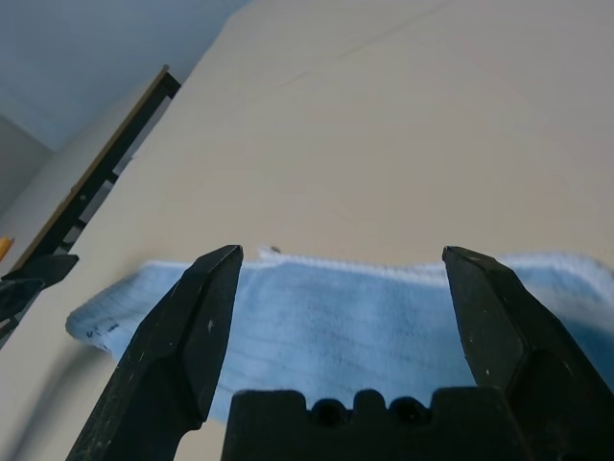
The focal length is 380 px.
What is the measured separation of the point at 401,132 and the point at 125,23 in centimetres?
177.0

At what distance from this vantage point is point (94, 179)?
1.188 meters

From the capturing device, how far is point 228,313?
0.111 metres

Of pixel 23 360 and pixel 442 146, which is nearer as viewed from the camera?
pixel 442 146

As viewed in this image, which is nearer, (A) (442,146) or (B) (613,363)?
(B) (613,363)

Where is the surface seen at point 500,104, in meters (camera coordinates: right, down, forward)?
(0.138, -0.087, 0.262)

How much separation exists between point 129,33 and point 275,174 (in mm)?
1674

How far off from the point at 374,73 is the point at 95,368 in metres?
0.421

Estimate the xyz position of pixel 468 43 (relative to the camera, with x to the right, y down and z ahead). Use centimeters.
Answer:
(14.6, -16.3, 33.0)

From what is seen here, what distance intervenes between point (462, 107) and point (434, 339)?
18.7 cm

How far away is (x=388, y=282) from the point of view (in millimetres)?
216

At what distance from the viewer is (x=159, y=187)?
60.5 centimetres

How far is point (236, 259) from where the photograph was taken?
0.388 feet

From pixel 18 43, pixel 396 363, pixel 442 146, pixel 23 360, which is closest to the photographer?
pixel 396 363

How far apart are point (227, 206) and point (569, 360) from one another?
37.3 centimetres

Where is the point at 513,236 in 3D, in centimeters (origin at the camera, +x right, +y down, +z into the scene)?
(11.1, 0.4, 19.8)

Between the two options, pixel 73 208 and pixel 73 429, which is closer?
pixel 73 429

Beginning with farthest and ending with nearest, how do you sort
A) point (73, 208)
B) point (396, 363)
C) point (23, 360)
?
point (73, 208)
point (23, 360)
point (396, 363)

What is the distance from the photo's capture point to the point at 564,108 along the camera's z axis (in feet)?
0.748

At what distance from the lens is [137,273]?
0.438m

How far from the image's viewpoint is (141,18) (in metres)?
1.597

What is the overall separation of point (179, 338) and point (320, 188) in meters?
0.262

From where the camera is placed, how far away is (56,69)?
1.857m
